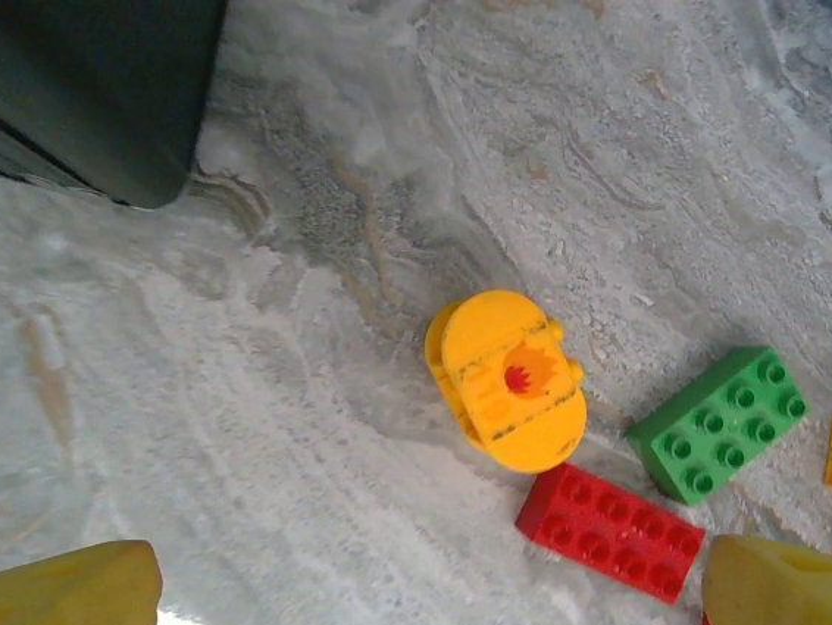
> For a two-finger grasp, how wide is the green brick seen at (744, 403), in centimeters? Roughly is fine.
About 4 cm across.
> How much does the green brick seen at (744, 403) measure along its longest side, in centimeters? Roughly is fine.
It comes to about 7 cm.
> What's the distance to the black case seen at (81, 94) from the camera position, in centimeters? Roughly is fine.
11 cm, roughly.
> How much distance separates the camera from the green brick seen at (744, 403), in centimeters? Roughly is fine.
Approximately 22 cm.
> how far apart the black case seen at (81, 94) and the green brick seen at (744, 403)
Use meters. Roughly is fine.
Best guess: 0.23 m.
